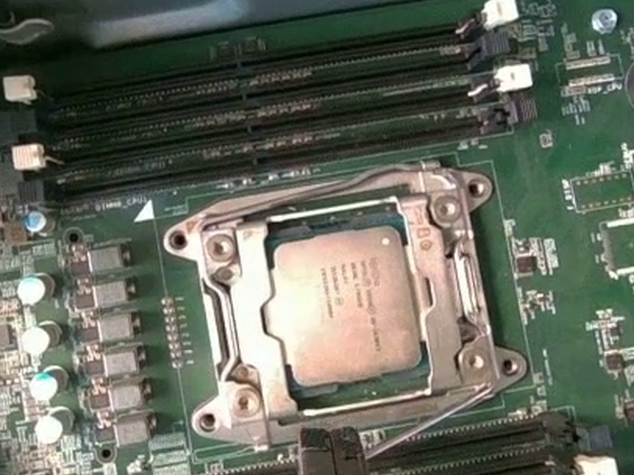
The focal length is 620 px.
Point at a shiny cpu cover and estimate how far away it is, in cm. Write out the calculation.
Pixel: (344, 307)
Edge pixels: (324, 236), (355, 381)
Size in the image = sqrt((355 - 324)^2 + (381 - 236)^2) = 148 px
Actual size: about 4.4 cm
Distance from the camera = focal length * actual size / size in the image = 620 * 4.4 / 148 = 18.4 cm
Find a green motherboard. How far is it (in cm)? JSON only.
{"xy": [606, 341], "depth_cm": 19.2}
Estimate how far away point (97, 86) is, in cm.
19.3
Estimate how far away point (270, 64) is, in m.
0.195
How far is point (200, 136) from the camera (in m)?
0.192
